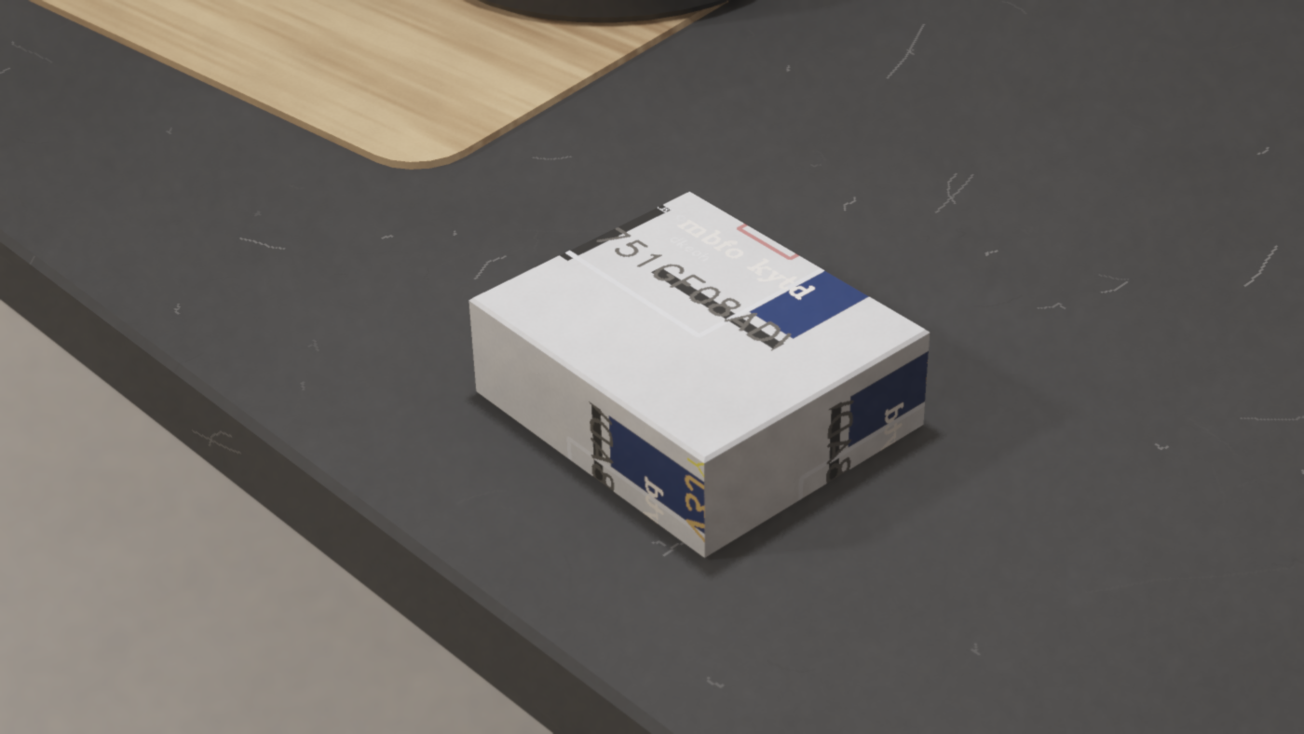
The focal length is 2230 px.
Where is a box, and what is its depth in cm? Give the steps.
Pixel: (699, 369)
Opposite edges: (558, 256), (849, 468)
Apparent size = sqrt((849 - 558)^2 + (468 - 256)^2) = 360 px
Actual size ≈ 8.8 cm
Depth = focal length * actual size / apparent size = 2230 * 8.8 / 360 = 54.5 cm
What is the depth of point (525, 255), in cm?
59.2
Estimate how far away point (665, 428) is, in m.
0.485
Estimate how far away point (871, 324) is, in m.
0.515
